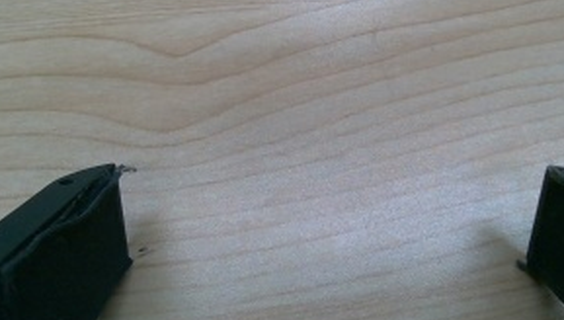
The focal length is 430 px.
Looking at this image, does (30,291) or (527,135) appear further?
(527,135)

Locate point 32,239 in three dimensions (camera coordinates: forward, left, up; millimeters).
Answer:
(62, 37, -12)

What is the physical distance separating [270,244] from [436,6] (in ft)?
0.296

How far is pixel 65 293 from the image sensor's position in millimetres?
67

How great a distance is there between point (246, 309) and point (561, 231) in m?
0.065

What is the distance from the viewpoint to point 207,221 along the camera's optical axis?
0.103m

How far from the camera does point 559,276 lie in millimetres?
78

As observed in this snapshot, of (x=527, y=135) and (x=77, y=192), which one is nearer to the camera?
(x=77, y=192)

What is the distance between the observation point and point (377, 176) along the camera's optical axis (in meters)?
0.107

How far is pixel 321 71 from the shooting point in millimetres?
122

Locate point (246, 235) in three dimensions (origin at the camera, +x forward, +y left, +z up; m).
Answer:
(0.101, 0.008, -0.018)

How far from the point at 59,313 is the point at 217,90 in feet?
0.235

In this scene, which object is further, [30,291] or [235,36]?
[235,36]

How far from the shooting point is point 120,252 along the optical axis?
0.086m

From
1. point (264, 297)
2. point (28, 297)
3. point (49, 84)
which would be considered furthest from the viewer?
point (49, 84)

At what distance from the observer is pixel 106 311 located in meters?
0.094

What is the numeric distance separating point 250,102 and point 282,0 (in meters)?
0.039

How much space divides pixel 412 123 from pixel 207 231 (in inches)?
2.39

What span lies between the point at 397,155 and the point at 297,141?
0.086 ft

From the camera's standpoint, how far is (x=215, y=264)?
98mm

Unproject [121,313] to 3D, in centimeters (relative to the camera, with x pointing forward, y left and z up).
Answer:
(9.4, 3.6, -3.5)

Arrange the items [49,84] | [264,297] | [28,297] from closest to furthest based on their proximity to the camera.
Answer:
[28,297] → [264,297] → [49,84]

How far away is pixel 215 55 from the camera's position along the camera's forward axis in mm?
125
